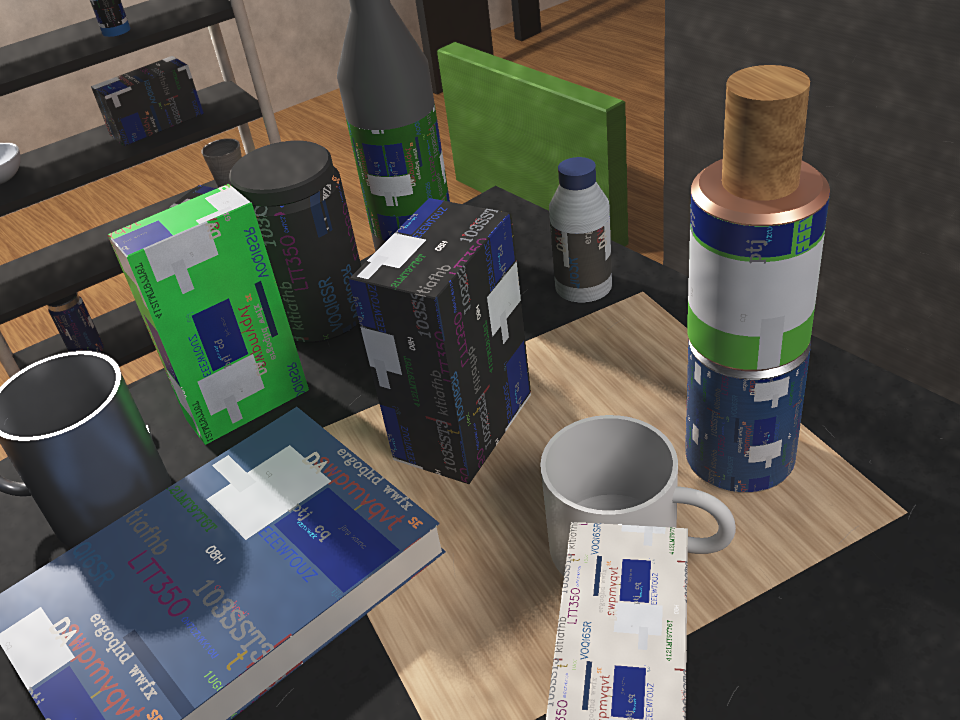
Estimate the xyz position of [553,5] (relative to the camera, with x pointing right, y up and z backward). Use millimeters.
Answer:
(271, 1308, -3600)

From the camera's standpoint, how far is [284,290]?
0.796 meters

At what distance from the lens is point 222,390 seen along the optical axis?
0.737 metres

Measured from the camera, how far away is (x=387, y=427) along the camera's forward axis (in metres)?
0.693

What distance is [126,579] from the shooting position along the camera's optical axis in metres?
0.621

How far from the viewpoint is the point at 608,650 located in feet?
1.605

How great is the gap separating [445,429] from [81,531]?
261 millimetres

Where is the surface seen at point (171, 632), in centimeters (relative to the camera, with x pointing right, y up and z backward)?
(-18.5, -16.3, -58.5)

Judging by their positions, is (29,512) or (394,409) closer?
(394,409)

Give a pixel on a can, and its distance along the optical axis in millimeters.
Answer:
(743, 422), 608 millimeters

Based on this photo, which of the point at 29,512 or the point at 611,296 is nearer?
the point at 29,512

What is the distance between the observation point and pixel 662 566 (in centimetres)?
52.4

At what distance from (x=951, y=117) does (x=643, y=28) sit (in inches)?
103.63

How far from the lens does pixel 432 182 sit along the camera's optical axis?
0.841m

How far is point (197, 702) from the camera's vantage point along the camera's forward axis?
0.547 meters

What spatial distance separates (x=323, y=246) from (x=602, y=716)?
446 mm

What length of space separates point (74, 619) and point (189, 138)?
1325mm

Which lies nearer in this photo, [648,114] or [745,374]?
[745,374]

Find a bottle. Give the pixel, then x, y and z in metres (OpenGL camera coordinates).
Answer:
(580, 233), at (0.081, 0.103, -0.791)
